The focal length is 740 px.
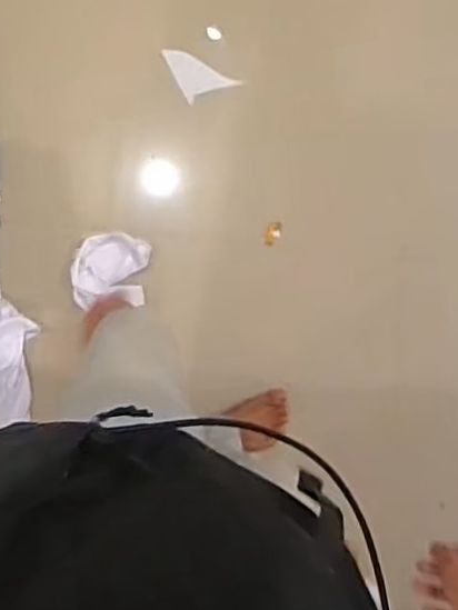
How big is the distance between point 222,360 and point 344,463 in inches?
12.90

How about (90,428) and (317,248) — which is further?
(317,248)

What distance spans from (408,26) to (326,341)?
692mm

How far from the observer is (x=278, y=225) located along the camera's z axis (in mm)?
1512

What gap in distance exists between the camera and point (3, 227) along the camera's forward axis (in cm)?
144.6

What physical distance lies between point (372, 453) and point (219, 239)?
54.5 centimetres

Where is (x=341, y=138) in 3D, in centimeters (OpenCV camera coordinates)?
(23.0, -34.9, 157.3)

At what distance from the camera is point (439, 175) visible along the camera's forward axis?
158.5cm

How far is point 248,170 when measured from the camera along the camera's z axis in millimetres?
1548

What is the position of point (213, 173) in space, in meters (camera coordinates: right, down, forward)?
(-0.034, -0.274, 1.542)

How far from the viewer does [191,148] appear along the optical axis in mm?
1522

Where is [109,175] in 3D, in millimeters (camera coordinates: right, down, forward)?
(-246, -268, 1494)

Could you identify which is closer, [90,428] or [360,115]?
[90,428]

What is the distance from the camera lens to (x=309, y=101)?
1.561 meters

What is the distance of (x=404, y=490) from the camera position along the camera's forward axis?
5.234 feet

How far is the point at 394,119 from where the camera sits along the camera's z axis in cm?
158.5

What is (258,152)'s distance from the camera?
1.545 metres

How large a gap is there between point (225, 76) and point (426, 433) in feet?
2.763

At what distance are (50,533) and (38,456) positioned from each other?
0.228 ft

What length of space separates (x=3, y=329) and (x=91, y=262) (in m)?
0.224
